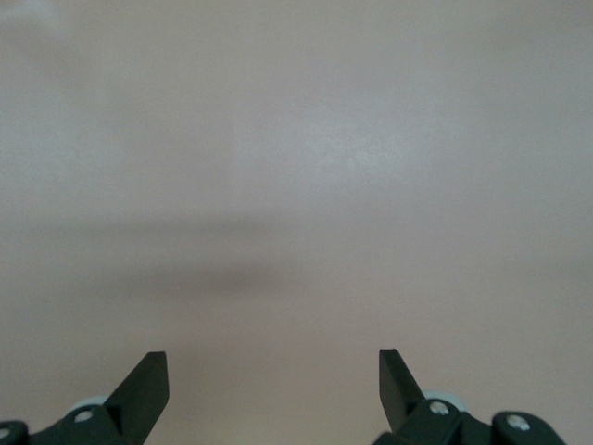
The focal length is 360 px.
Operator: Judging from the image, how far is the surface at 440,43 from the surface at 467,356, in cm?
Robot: approx 55.0 cm
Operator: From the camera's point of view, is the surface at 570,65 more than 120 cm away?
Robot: no
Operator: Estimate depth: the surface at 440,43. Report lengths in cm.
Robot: It's roughly 58.5 cm from the lens.
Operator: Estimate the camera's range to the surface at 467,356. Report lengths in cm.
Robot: The depth is 65.3 cm.
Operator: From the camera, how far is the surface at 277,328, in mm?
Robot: Approximately 641 mm.
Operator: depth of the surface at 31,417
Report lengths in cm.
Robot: 65.1 cm or so.
